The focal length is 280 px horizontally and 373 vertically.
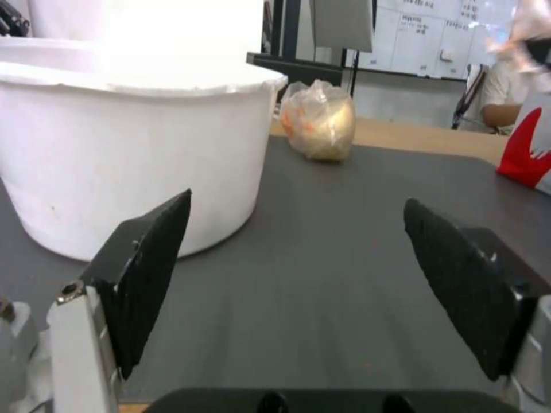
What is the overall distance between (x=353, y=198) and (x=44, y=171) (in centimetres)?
25.6

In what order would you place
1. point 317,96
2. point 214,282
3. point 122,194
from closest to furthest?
point 122,194
point 214,282
point 317,96

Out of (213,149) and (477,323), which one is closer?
(477,323)

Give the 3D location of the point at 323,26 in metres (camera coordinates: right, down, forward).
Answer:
(0.317, -0.901, 1.824)

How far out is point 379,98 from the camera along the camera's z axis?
119.62 inches

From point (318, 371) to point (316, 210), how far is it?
0.15m

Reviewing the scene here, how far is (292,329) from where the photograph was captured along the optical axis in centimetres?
15.1

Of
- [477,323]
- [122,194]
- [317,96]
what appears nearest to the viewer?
[477,323]

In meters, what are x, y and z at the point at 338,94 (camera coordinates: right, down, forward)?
(0.085, -0.114, 0.373)

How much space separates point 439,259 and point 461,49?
3450mm

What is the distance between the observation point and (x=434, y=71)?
9.185 ft

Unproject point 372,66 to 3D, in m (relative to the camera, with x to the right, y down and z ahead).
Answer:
(0.956, -1.047, 2.731)

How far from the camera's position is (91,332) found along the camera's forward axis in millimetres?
63

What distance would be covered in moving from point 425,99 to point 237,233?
345.1 cm

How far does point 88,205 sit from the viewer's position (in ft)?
0.48

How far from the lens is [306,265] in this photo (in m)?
0.20

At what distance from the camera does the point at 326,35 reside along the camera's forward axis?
1.83m

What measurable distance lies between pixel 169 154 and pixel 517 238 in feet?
1.05

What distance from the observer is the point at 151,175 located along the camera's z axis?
0.474ft

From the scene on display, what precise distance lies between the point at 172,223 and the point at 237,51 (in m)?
0.68

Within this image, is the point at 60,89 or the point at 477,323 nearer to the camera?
the point at 477,323

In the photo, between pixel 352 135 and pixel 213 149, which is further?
pixel 352 135

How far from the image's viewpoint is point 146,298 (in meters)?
0.09
